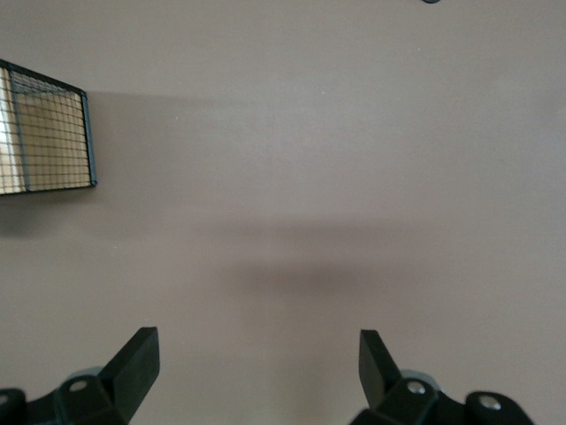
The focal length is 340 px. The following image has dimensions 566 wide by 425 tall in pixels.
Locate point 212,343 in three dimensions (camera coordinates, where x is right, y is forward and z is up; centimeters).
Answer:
(-12.9, 60.8, -23.0)

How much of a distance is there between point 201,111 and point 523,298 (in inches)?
24.49

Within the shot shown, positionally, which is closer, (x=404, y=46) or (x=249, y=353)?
(x=404, y=46)

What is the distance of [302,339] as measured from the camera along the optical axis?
599 millimetres

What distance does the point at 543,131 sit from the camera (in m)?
0.533

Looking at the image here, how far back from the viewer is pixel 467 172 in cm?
54.8

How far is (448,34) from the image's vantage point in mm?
520

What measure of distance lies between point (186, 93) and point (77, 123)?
0.189 meters

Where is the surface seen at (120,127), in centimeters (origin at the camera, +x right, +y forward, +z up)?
(-27.3, 56.4, 14.4)

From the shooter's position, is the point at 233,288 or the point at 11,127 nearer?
the point at 11,127

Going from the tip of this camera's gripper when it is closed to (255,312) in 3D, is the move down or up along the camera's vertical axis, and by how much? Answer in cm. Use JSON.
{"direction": "down", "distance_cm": 11.3}

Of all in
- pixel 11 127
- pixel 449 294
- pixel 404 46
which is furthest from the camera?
pixel 449 294

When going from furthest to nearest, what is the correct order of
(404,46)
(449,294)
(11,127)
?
(449,294), (404,46), (11,127)

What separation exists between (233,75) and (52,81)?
0.261 metres

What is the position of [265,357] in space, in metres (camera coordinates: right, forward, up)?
(-0.035, 0.607, -0.255)

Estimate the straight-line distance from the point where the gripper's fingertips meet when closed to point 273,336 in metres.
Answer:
0.463

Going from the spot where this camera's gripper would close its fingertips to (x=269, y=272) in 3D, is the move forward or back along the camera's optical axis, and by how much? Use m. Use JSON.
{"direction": "forward", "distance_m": 0.421}

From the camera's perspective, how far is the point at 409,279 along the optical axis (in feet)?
1.889

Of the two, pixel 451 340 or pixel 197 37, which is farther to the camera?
pixel 451 340

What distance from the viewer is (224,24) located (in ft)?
1.752

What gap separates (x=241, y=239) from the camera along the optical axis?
0.580m

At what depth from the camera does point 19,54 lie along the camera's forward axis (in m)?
0.555

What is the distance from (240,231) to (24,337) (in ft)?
1.486

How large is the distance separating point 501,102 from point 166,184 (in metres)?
0.554

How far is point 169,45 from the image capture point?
1.780 feet

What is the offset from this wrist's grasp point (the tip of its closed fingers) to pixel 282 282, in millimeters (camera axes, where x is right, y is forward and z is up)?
(6, 423, -57)

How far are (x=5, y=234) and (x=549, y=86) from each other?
3.065 feet
